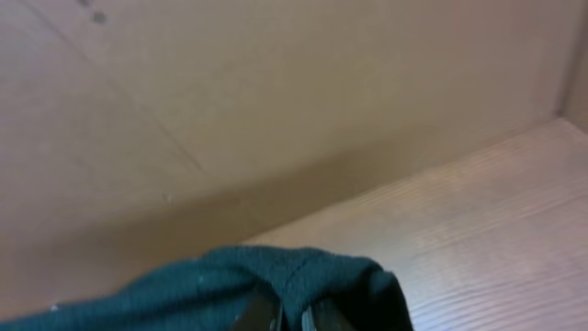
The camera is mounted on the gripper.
the surface at [437, 168] camera depth - 646 mm
depth at the surface at [214, 142] - 491 mm
camera-to-surface at [532, 274] distance - 463 mm
camera-to-surface at [83, 176] distance - 477 mm
